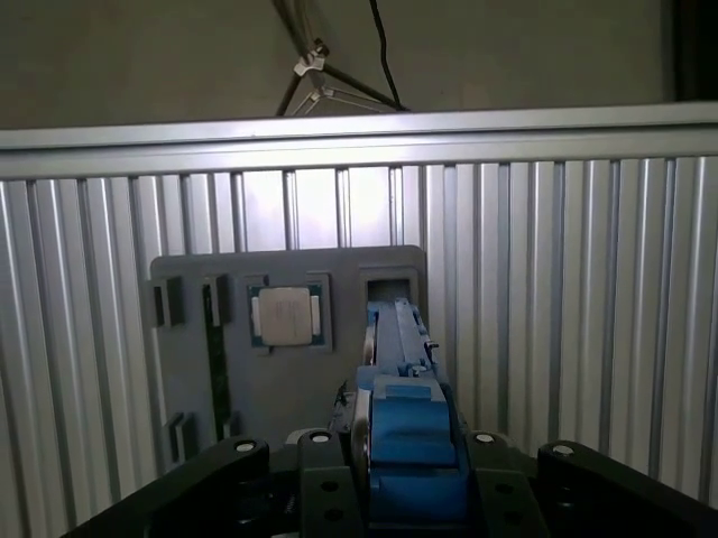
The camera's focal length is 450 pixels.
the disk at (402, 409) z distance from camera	12cm.
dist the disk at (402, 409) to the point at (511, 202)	25cm.
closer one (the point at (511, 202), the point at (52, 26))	The point at (511, 202).
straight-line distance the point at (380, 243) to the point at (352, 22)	89cm.
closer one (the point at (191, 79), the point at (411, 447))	The point at (411, 447).
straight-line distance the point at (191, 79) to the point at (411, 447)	117cm.
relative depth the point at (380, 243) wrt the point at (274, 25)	-72cm.
